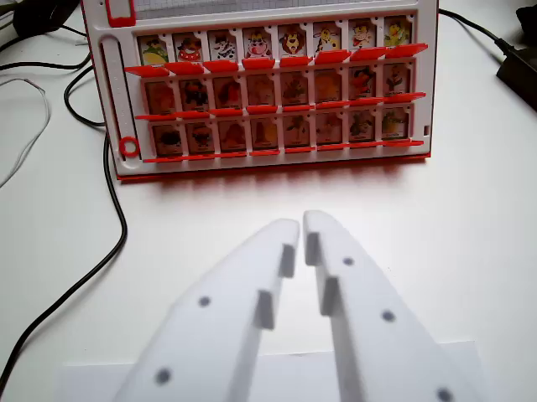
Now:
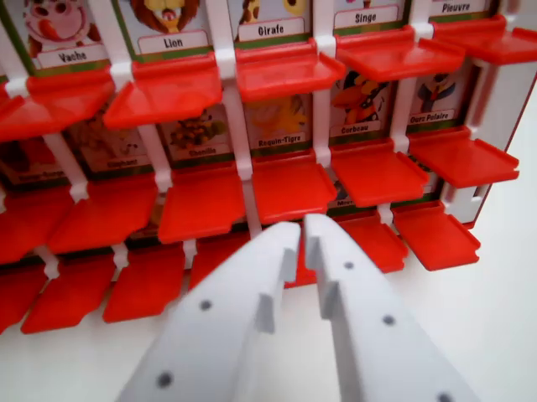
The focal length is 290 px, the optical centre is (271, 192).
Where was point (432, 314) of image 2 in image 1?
[411, 197]
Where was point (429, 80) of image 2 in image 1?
[390, 75]
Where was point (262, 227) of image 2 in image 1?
[316, 143]
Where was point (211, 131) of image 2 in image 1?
[300, 91]
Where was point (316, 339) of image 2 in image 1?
[344, 204]
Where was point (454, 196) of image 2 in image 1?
[413, 132]
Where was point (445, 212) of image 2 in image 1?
[410, 140]
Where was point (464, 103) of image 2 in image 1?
[408, 87]
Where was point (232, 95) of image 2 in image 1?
[311, 73]
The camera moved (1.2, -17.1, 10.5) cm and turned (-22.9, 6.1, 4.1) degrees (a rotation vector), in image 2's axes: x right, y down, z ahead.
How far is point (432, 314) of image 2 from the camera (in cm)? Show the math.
Match in image 1: (411, 197)
Lens distortion: small
Corrected for the turn = (411, 197) rotated by (22.9, -6.1, -4.1) degrees = (380, 68)
Parallax in y = 68 − 314 = -246 px
Pixels from centre = 68 − 192 = -124 px
Depth = (focal length × move down − pixels from centre × move ahead) ÷ parallax = (290 × (-17.1) − (-124) × 10.5) ÷ (-246) = (-4959 − (-1302)) ÷ (-246) = -3657 ÷ (-246) = 14.9 cm
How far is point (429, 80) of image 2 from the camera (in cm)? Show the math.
Match in image 1: (390, 75)
Lens distortion: small
Corrected for the turn = (390, 75) rotated by (22.9, -6.1, -4.1) degrees = (370, -97)
Parallax in y = -97 − 80 = -177 px
Pixels from centre = -97 − 192 = -289 px
Depth = (focal length × move down − pixels from centre × move ahead) ÷ parallax = (290 × (-17.1) − (-289) × 10.5) ÷ (-177) = (-4959 − (-3034.5)) ÷ (-177) = -1924.5 ÷ (-177) = 10.9 cm
